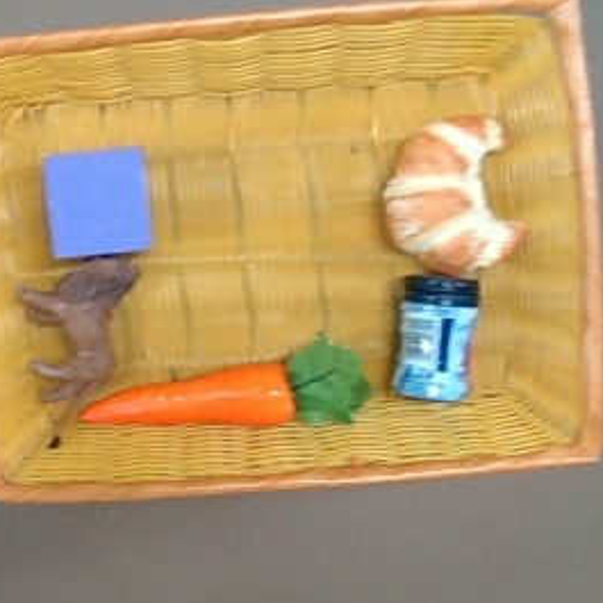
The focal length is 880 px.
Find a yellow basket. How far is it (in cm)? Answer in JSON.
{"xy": [269, 119], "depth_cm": 57.7}
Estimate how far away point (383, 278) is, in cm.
59.0
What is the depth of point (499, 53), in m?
0.543
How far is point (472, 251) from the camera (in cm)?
54.7
